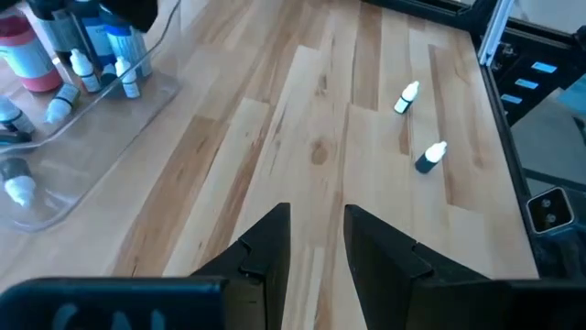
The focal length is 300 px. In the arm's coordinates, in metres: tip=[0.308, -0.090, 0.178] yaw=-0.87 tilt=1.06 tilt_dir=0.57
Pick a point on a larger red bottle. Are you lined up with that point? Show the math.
Larger red bottle: at (23, 51)
Spot straight below the gripper: (261, 324)
Offset right in the image ≈ -0.258 m
Offset up in the image ≈ 0.214 m
Image right, in the arm's axes = (cos(yaw), sin(yaw)) = (cos(-0.87), sin(-0.87)) = (0.645, -0.764)
Image up, in the arm's axes = (-sin(yaw), cos(yaw)) = (0.764, 0.645)
Move = offset right × image right + offset up × image up = -0.258 × (0.645, -0.764) + 0.214 × (0.764, 0.645) = (-0.003, 0.335) m
Target = tip + move = (0.308, -0.090) + (-0.003, 0.335) = (0.305, 0.245) m
Distance to move = √((-0.003)² + 0.335²) = 0.335 m
Lined up (within 0.02 m)? 0.335 ≥ 0.02, so no
